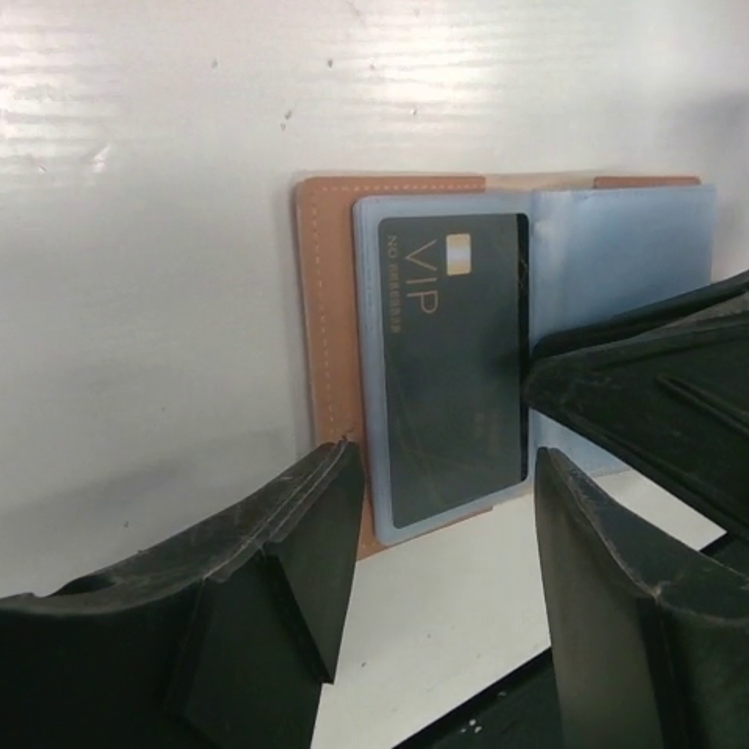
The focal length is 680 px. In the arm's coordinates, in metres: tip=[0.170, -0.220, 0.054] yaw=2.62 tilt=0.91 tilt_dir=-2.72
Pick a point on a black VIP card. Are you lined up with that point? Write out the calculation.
Black VIP card: pixel (450, 256)
Spot straight below the gripper: (352, 417)
Offset right in the image ~ 0.031 m
Offset up in the image ~ 0.043 m
Image right, in the arm's axes = (cos(yaw), sin(yaw)) = (cos(2.62), sin(2.62)) = (-0.867, 0.498)
Image up, in the arm's axes = (-sin(yaw), cos(yaw)) = (-0.498, -0.867)
Move = offset right * image right + offset up * image up = 0.031 * (-0.867, 0.498) + 0.043 * (-0.498, -0.867) = (-0.048, -0.022) m
Target = tip + move = (0.170, -0.220) + (-0.048, -0.022) = (0.122, -0.242) m
Distance to move = sqrt((-0.048)**2 + (-0.022)**2) = 0.053 m
Lined up (within 0.02 m)? 0.053 >= 0.02, so no
